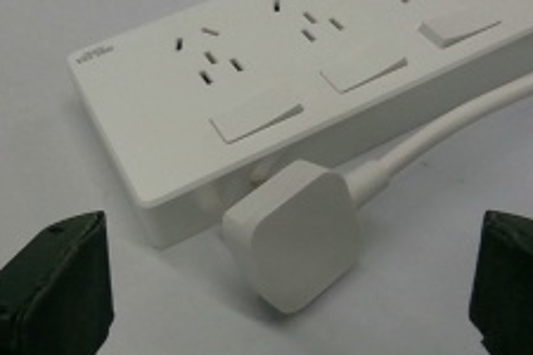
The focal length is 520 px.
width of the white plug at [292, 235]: 37 mm
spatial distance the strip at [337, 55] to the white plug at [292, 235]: 83 mm
